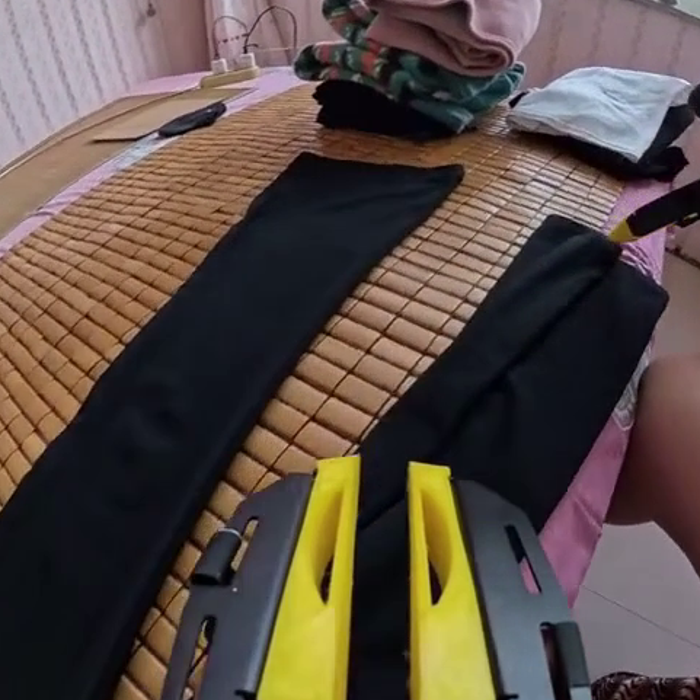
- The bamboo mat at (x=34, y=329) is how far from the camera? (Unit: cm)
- Close to 45.7 centimeters.
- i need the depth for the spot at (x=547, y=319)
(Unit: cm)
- Around 34.7 centimeters.
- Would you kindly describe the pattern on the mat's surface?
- A grid of small brown rectangular tiles
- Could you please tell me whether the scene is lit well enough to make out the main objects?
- Yes, the scene is lit well enough to see the main objects clearly.
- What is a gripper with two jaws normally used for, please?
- Grasping and holding objects
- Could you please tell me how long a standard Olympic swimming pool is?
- 50 metres
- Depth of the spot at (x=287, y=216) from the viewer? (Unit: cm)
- 52.3 centimeters, roughly.
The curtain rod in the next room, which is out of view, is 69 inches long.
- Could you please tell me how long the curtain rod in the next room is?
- 69 inches
